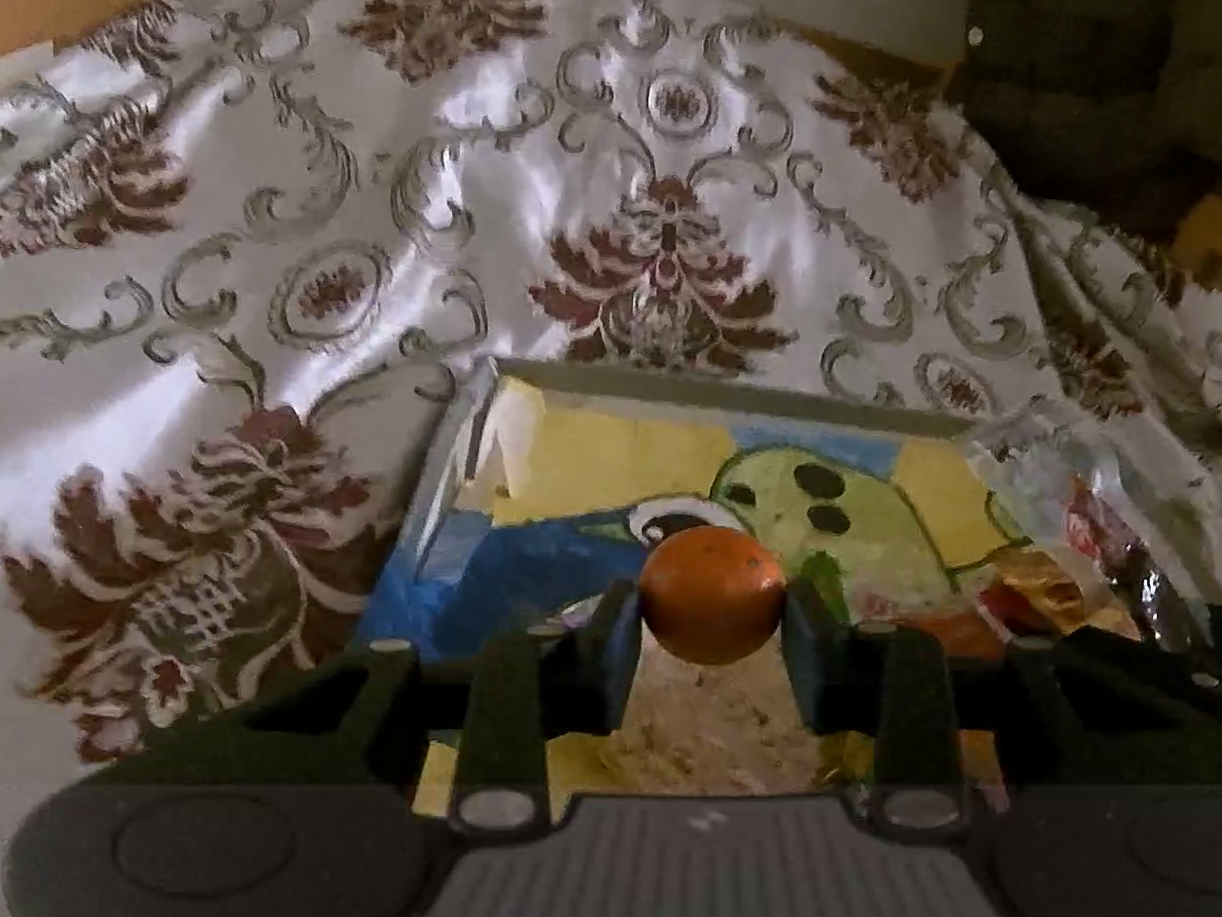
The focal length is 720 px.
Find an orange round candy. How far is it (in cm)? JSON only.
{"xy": [710, 585], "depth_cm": 14.4}
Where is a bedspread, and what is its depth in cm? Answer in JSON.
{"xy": [224, 257], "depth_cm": 31.9}
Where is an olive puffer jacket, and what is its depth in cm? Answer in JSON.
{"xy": [1169, 33], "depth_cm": 55.5}
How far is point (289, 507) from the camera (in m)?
0.223
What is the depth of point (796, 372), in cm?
43.8
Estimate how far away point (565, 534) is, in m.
0.288
